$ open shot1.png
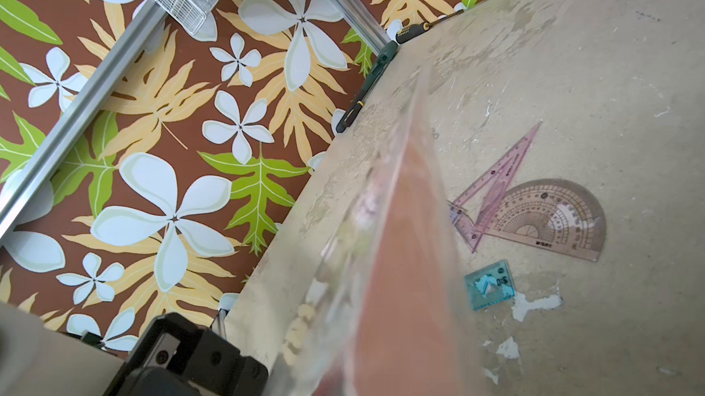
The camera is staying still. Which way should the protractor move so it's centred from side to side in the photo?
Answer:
left
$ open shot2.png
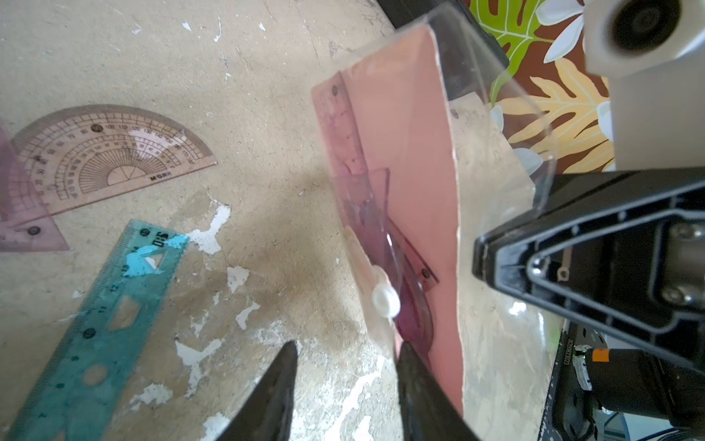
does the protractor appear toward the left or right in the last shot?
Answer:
left
